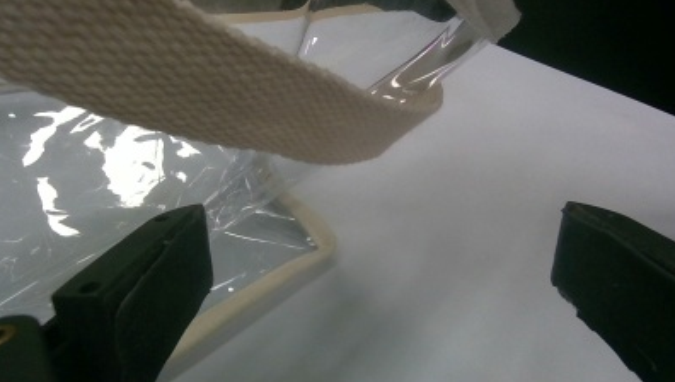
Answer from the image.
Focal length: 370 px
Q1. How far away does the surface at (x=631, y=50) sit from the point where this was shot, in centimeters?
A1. Approximately 54.2 cm.

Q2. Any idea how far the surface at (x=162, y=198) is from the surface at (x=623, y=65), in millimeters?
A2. ~669 mm

